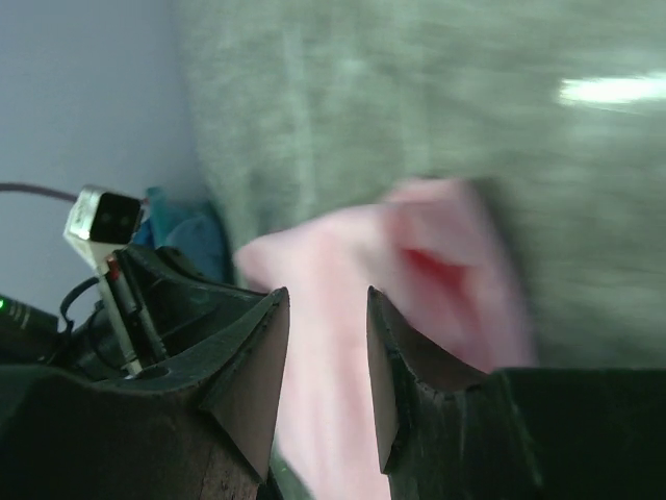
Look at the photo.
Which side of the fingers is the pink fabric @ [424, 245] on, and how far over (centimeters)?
Right by 3.0 cm

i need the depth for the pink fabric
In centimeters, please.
12.4 cm

